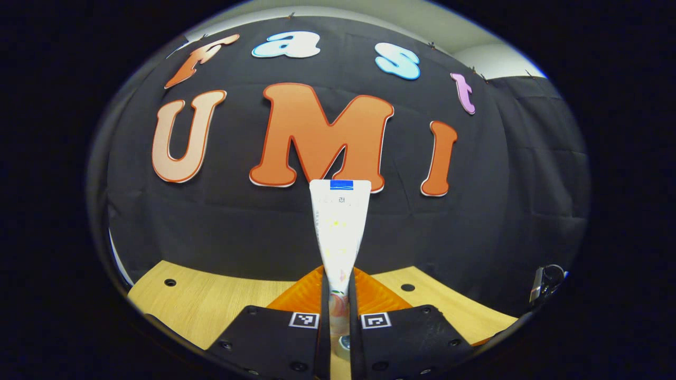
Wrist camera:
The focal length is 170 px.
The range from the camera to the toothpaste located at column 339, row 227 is 14.4 cm.
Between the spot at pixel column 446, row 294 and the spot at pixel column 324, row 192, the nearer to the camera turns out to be the spot at pixel column 324, row 192.
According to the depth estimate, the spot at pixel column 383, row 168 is 52.8 cm from the camera.
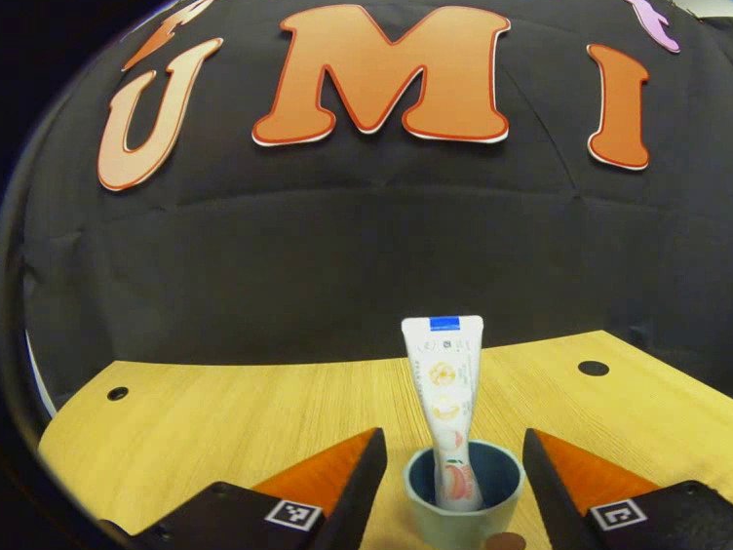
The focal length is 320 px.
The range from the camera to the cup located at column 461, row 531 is 13.6 cm.
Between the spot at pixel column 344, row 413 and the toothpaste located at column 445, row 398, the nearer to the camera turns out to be the toothpaste located at column 445, row 398.
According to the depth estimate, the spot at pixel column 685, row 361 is 50.8 cm from the camera.
